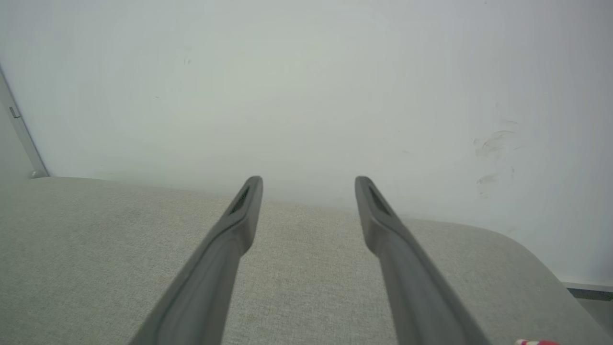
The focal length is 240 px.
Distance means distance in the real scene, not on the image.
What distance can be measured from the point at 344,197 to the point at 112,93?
70.3 centimetres

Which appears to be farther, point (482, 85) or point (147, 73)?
point (147, 73)

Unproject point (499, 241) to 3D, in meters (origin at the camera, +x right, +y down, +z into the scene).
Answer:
(0.339, 0.126, 0.394)

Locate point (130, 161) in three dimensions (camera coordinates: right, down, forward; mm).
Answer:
(-542, -25, 720)

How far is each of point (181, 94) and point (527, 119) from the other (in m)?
0.812

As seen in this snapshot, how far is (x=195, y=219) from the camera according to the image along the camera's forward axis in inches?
15.61

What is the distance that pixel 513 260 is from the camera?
35.1cm

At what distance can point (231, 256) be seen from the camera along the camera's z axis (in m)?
0.074

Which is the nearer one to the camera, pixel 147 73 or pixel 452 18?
pixel 452 18

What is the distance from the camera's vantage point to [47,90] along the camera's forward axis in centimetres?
66.6

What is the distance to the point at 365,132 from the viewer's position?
0.559 m

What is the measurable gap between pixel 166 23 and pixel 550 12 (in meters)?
0.798

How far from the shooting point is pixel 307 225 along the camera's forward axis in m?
0.399

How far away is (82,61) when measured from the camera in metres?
0.606

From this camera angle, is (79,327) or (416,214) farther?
(416,214)

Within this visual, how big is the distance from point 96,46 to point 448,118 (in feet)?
2.914

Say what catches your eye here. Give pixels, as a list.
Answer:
- garment [536,344]
- dark strip [588,292]

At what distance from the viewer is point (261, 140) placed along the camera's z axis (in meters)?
0.610
